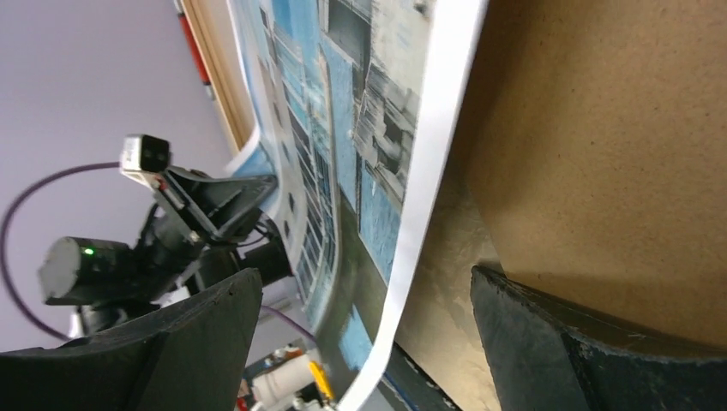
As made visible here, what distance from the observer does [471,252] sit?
0.148 m

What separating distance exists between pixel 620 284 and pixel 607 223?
0.017 meters

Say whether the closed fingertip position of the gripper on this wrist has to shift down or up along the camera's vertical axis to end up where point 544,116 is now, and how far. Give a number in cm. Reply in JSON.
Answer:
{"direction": "up", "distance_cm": 4.9}

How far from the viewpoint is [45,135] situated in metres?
0.639

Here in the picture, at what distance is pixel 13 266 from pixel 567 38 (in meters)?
0.914

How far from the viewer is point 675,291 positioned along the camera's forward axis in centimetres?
8.0

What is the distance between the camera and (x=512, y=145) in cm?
10.4

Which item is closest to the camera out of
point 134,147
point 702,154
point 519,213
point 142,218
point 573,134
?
point 702,154

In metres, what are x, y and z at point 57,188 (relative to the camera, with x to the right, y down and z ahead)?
(-0.568, -0.040, 0.666)

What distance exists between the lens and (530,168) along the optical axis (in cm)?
10.2

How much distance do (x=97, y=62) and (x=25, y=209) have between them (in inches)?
11.45

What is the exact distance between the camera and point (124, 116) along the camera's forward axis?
0.685 metres

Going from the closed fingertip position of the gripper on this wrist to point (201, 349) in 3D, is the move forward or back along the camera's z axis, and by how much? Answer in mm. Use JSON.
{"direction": "back", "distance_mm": 55}

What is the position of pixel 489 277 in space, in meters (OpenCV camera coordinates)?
(0.040, 0.023, 0.127)

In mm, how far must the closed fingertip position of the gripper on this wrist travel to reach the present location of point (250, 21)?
228

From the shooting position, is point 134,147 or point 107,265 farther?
point 134,147

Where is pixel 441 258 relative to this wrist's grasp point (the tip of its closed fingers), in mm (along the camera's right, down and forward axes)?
(35, -4, 23)

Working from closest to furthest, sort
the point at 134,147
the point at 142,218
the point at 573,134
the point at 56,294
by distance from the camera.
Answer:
the point at 573,134
the point at 56,294
the point at 134,147
the point at 142,218

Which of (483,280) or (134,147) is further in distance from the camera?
(134,147)

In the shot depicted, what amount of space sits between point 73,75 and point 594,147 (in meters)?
0.819

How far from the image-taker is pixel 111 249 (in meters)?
0.364

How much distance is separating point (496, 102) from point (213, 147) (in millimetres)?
766

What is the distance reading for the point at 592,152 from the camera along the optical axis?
8.4 centimetres

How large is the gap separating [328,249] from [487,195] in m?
0.160

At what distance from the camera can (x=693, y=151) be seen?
6.7 cm

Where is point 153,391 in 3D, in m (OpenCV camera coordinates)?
(-0.043, 0.036, 0.073)

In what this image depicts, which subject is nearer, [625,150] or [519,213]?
[625,150]
